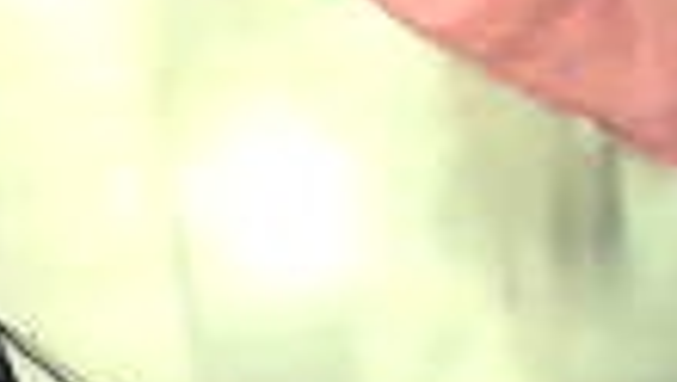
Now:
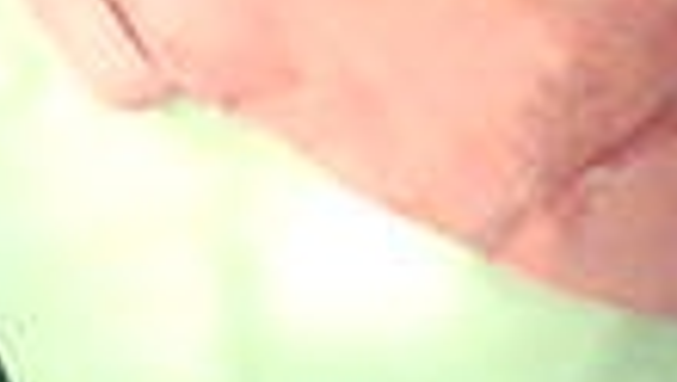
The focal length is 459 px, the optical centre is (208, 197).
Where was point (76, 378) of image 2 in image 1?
[60, 234]
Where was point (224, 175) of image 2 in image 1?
[276, 33]
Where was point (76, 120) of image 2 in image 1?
out of view
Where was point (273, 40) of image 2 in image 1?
out of view
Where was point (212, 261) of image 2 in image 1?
[246, 107]
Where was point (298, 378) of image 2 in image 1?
[304, 215]
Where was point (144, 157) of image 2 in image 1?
[201, 12]
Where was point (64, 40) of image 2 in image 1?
out of view
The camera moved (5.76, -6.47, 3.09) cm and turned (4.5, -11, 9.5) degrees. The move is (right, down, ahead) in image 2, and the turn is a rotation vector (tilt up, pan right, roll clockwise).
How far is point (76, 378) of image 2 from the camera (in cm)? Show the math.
Match in image 1: (60, 234)
Lens distortion: too large to triangulate
Estimated depth ≈ 31.1 cm
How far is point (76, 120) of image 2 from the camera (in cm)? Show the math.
Match in image 1: out of view, so can't triangulate
Estimated depth ≈ 23.7 cm
